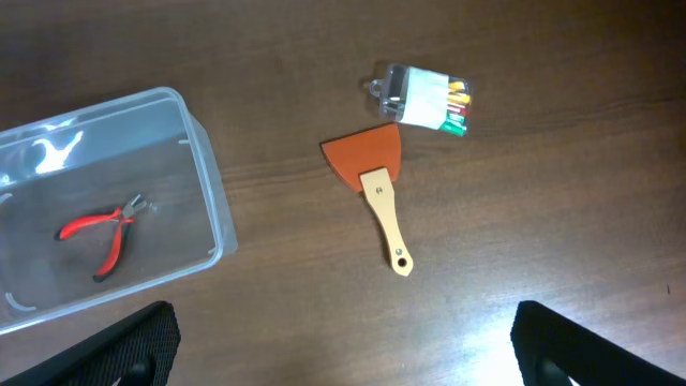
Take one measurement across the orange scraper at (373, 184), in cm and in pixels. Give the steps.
True size ≈ 17.9 cm
Endpoints: (358, 133), (401, 274)
Size in the image = √((401 - 358)² + (274 - 133)²) = 147 px
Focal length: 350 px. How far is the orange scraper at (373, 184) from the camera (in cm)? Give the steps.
Distance from the camera = focal length · true size / size in the image = 350 · 17.9 / 147 = 42.6 cm
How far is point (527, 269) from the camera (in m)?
0.423
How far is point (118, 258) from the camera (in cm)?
41.9
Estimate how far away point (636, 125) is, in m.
0.450
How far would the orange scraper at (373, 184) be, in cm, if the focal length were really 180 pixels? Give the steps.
Distance from the camera = focal length · true size / size in the image = 180 · 17.9 / 147 = 21.9 cm
